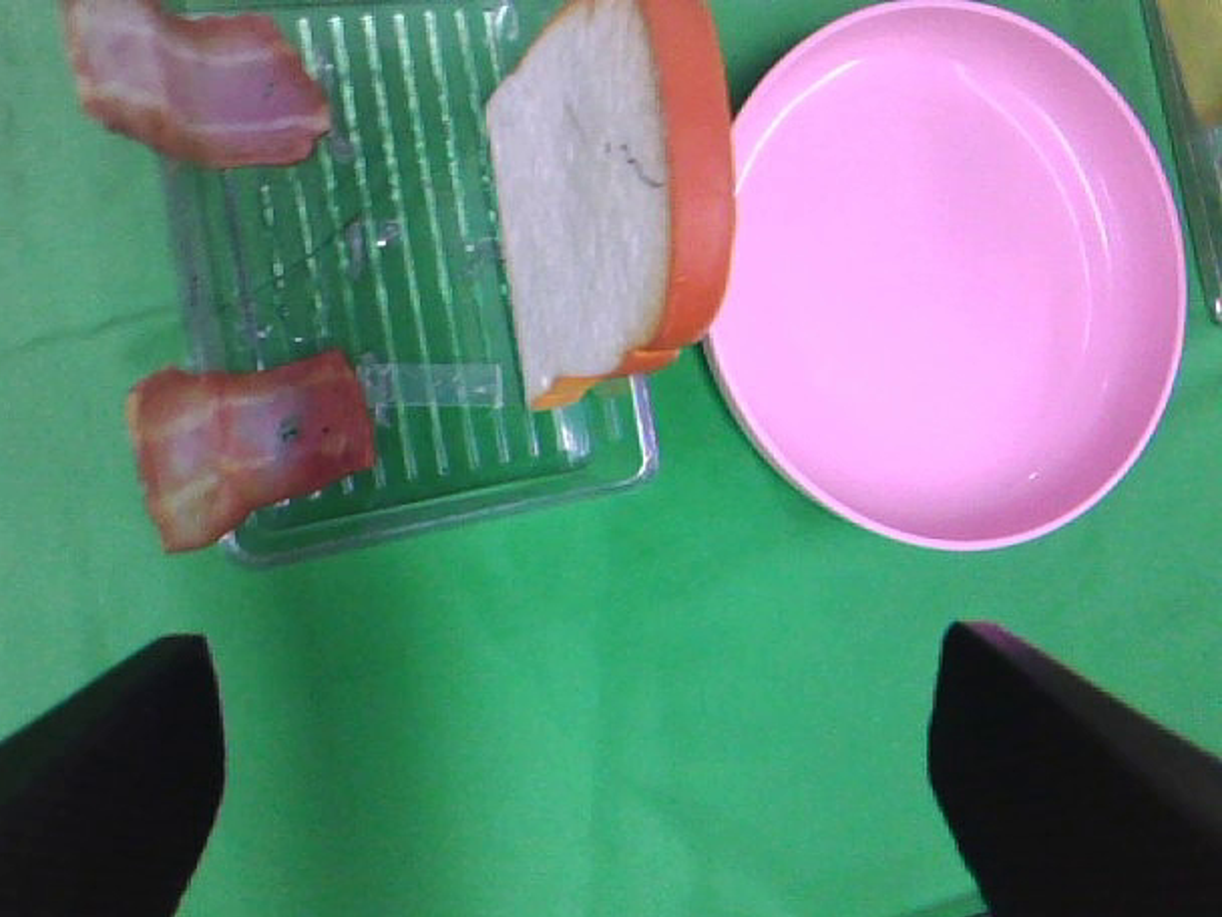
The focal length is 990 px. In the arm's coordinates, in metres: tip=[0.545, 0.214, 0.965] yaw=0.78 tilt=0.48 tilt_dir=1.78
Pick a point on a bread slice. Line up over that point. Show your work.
Bread slice: at (612, 115)
Where the gripper would land: (379, 549)
Offset right in the picture ≈ 0.045 m
Offset up in the picture ≈ 0.120 m
Picture right, in the arm's axes = (cos(yaw), sin(yaw)) = (cos(0.78), sin(0.78)) = (0.711, 0.703)
Picture up, in the arm's axes = (-sin(yaw), cos(yaw)) = (-0.703, 0.711)
Move = offset right * picture right + offset up * picture up = 0.045 * (0.711, 0.703) + 0.120 * (-0.703, 0.711) = (-0.052, 0.117) m
New position = tip + move = (0.545, 0.214) + (-0.052, 0.117) = (0.493, 0.331) m
Distance to move = sqrt((-0.052)^2 + 0.117^2) = 0.128 m
Lined up before the move (within 0.02 m)? 0.128 >= 0.02, so no
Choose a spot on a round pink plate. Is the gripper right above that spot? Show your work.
Round pink plate: at (947, 336)
Where the gripper would land: (379, 549)
Offset right in the picture ≈ 0.224 m
Offset up in the picture ≈ 0.085 m
Picture right, in the arm's axes = (cos(yaw), sin(yaw)) = (cos(0.78), sin(0.78)) = (0.711, 0.703)
Picture up, in the arm's axes = (-sin(yaw), cos(yaw)) = (-0.703, 0.711)
Move = offset right * picture right + offset up * picture up = 0.224 * (0.711, 0.703) + 0.085 * (-0.703, 0.711) = (0.100, 0.218) m
New position = tip + move = (0.545, 0.214) + (0.100, 0.218) = (0.645, 0.432) m
Distance to move = sqrt(0.100^2 + 0.218^2) = 0.240 m
Lined up (within 0.02 m)? 0.240 >= 0.02, so no
